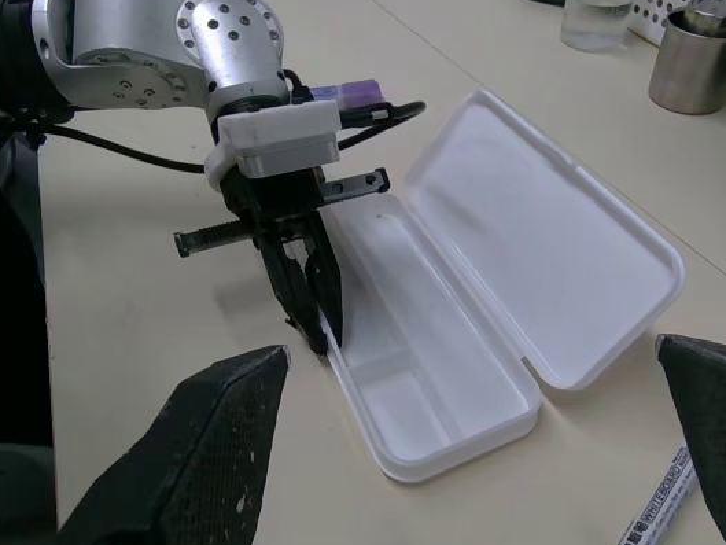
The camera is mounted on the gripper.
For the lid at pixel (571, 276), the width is 10 cm.
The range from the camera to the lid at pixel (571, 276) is 28 cm.
